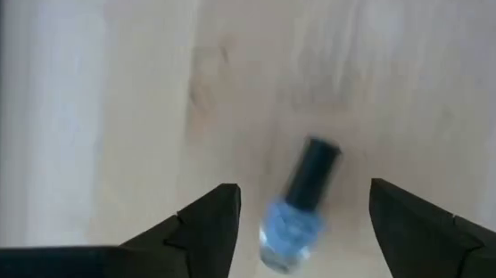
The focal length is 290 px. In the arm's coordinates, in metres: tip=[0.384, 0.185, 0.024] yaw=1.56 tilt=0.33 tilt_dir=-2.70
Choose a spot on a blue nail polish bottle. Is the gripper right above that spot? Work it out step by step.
Blue nail polish bottle: pixel (291, 227)
Going straight down, the gripper lands at: (307, 177)
Offset right in the picture ≈ -0.007 m
Offset up in the picture ≈ -0.024 m
Picture right, in the arm's axes = (cos(yaw), sin(yaw)) = (cos(1.56), sin(1.56)) = (0.011, 1.000)
Picture up, in the arm's axes = (-sin(yaw), cos(yaw)) = (-1.000, 0.011)
Move = offset right × picture right + offset up × picture up = -0.007 × (0.011, 1.000) + (-0.024) × (-1.000, 0.011) = (0.024, -0.007) m
Target = tip + move = (0.384, 0.185) + (0.024, -0.007) = (0.408, 0.178) m
Length of the move = √(0.024² + (-0.007)²) = 0.025 m
Lined up (within 0.02 m)? 0.025 ≥ 0.02, so no
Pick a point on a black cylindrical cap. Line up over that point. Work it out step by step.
Black cylindrical cap: pixel (321, 152)
Going straight down, the gripper lands at: (307, 177)
Offset right in the picture ≈ 0.007 m
Offset up in the picture ≈ 0.011 m
Picture right, in the arm's axes = (cos(yaw), sin(yaw)) = (cos(1.56), sin(1.56)) = (0.011, 1.000)
Picture up, in the arm's axes = (-sin(yaw), cos(yaw)) = (-1.000, 0.011)
Move = offset right × picture right + offset up × picture up = 0.007 × (0.011, 1.000) + 0.011 × (-1.000, 0.011) = (-0.011, 0.007) m
Target = tip + move = (0.384, 0.185) + (-0.011, 0.007) = (0.373, 0.192) m
Length of the move = √((-0.011)² + 0.007²) = 0.013 m
Lined up already (within 0.02 m)? 0.013 < 0.02, so yes
